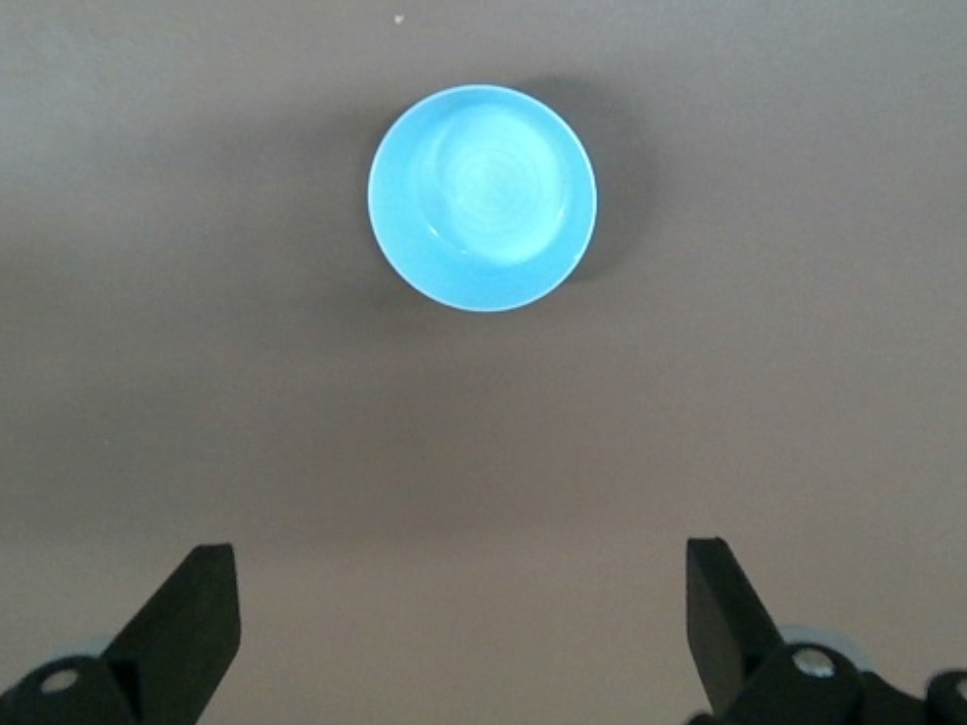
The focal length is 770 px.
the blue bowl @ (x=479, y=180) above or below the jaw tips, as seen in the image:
Above.
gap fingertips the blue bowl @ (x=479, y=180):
29.2 cm.
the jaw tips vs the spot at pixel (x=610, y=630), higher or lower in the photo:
Higher.
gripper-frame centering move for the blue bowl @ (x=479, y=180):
Left by 0.5 cm / up by 8.3 cm.
